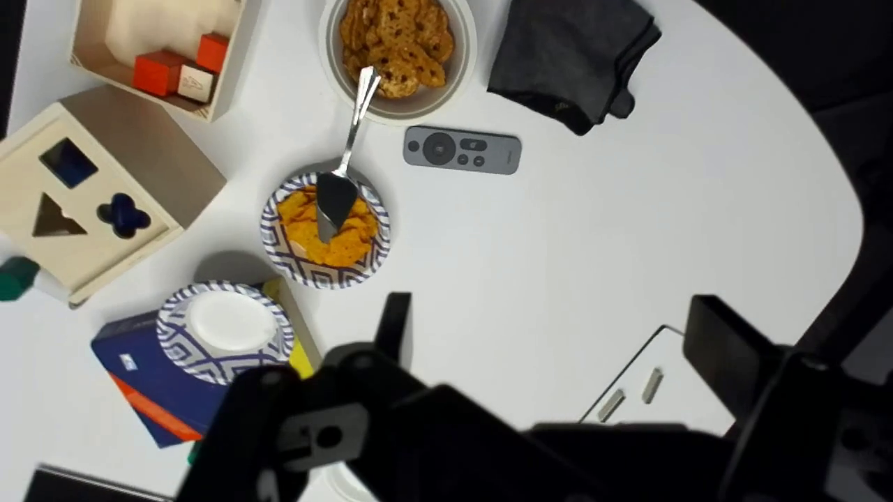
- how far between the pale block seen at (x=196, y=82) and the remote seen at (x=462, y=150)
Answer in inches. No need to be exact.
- approx 11 in
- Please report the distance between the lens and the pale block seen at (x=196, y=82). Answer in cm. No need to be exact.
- The pale block seen at (x=196, y=82) sits about 52 cm away.
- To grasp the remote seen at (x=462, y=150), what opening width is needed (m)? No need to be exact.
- Around 0.05 m across.
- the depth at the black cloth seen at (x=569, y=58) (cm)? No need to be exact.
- Around 55 cm.
